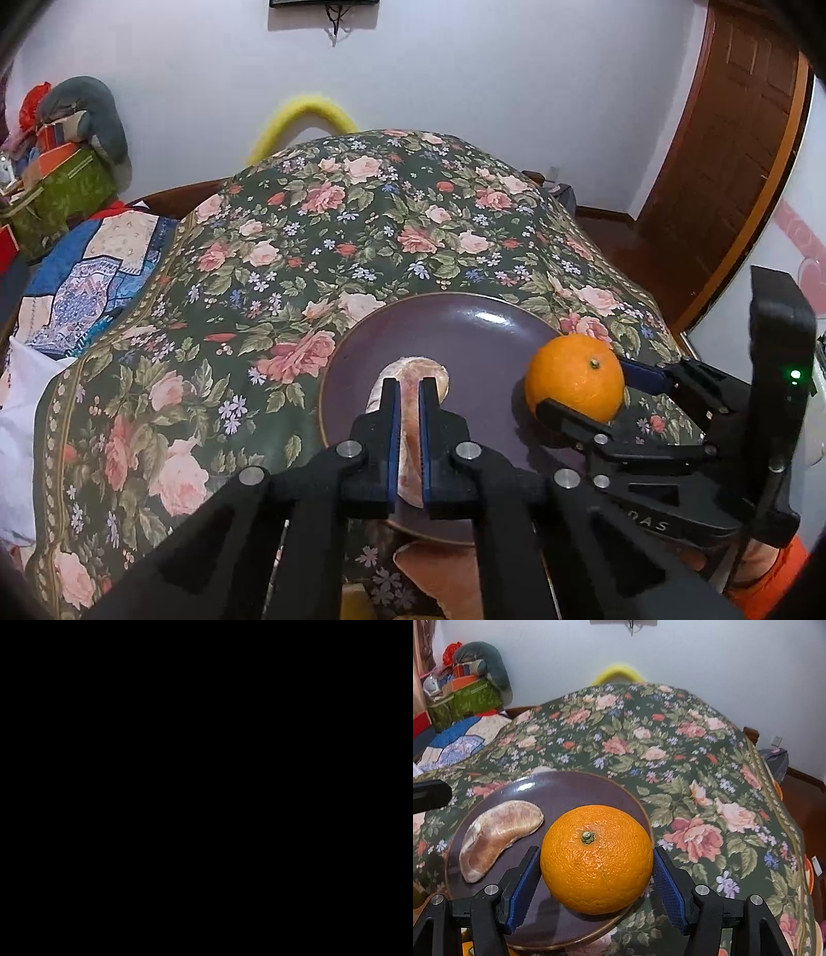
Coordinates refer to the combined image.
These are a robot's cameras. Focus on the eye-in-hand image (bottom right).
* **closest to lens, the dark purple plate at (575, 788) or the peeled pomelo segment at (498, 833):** the peeled pomelo segment
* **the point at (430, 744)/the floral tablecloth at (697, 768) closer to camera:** the floral tablecloth at (697, 768)
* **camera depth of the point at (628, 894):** 0.089m
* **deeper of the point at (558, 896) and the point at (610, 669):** the point at (610, 669)
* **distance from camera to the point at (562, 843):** 0.094m
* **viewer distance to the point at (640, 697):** 0.440m
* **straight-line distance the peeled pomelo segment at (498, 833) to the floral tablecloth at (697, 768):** 0.253m
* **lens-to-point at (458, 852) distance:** 0.136m
